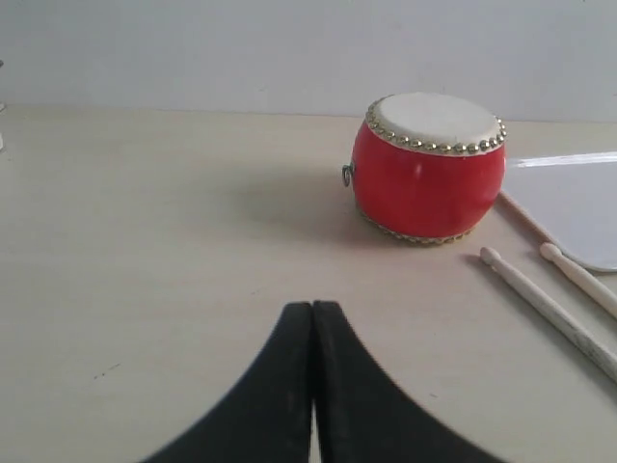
measured depth of the drum at column 429, row 167:
384 millimetres
camera range to the sticks at column 549, row 309:
373 millimetres
point column 183, row 195 observed depth:
484 millimetres
the sticks at column 549, row 309 distance from the drum at column 429, row 167:
144 millimetres
viewer distance to point column 123, row 234:
426 millimetres
true distance point column 183, row 195 to point column 123, row 234:
79 millimetres
which farther point column 228, row 204 vs point column 244, row 36:
point column 244, row 36
